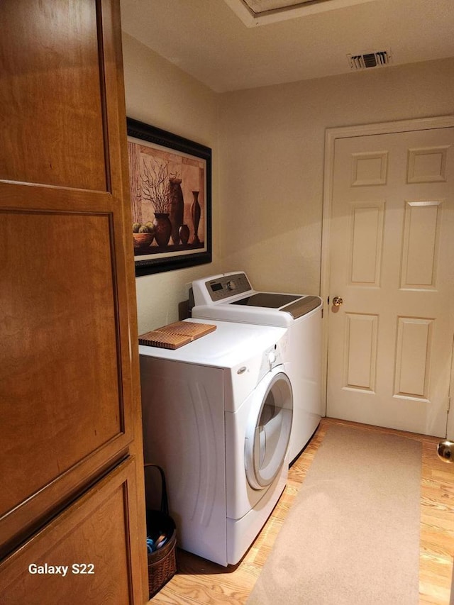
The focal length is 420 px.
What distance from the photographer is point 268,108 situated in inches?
112

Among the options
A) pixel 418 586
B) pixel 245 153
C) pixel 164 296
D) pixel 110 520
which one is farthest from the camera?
pixel 245 153

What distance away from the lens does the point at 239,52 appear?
7.45ft

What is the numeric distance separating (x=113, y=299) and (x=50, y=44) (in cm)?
64

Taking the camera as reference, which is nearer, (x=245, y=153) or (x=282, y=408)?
(x=282, y=408)

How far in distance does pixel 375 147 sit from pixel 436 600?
91.3 inches

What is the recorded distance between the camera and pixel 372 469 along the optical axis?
95.5 inches

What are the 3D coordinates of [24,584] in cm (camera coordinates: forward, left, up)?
(98, 47, -65)

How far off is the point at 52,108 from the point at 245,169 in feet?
6.93

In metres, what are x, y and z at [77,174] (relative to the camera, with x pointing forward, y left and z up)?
(1.08, 0.38, 0.32)

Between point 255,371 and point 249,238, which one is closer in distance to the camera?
point 255,371

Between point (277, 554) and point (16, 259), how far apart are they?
1628mm

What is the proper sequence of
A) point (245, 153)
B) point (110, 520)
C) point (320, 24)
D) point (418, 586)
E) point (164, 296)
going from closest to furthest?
point (110, 520) → point (418, 586) → point (320, 24) → point (164, 296) → point (245, 153)

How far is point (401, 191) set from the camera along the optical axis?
8.53ft

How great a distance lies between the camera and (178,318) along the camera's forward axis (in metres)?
2.62

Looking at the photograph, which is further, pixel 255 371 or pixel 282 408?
pixel 282 408

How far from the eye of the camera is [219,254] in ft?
10.2

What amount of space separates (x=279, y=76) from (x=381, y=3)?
36.0 inches

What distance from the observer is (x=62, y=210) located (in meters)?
1.02

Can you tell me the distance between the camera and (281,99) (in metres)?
2.79

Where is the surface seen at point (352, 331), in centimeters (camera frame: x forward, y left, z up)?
(287, -85, -20)

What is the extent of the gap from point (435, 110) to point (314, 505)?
2.29 m

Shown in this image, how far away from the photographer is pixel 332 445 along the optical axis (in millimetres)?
2684
